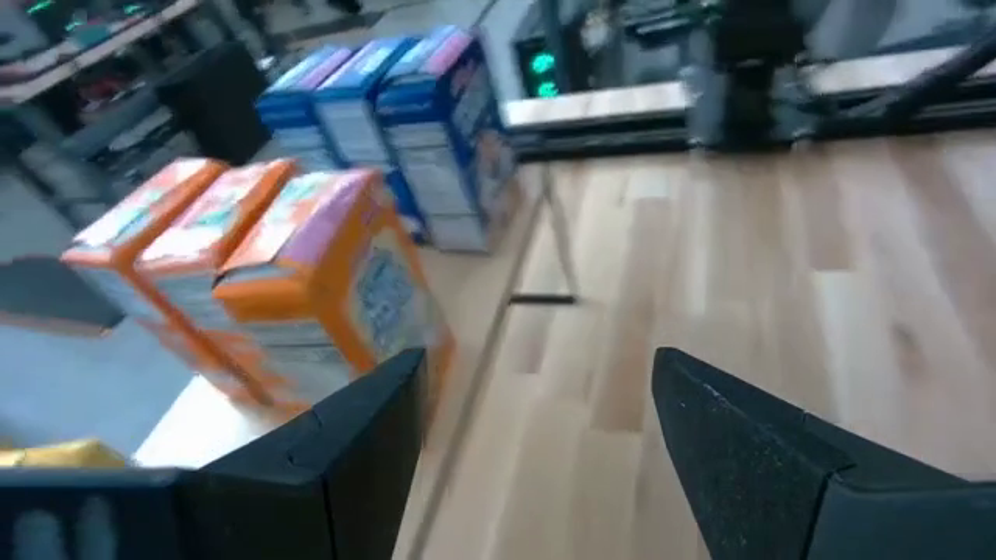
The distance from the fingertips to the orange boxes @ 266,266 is 0.114 m.
